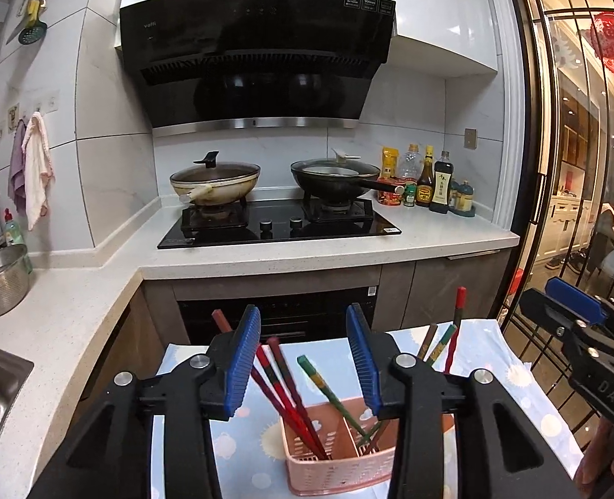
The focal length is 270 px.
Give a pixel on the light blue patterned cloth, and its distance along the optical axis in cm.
column 240, row 441, 29 cm

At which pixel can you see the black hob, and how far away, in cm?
column 280, row 223, 87 cm

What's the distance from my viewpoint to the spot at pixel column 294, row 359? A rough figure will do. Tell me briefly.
The camera sees the spot at pixel column 294, row 359 at a depth of 43 cm.

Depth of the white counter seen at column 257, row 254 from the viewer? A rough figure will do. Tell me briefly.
From the lens, the white counter seen at column 257, row 254 is about 68 cm away.

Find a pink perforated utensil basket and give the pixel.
column 336, row 462

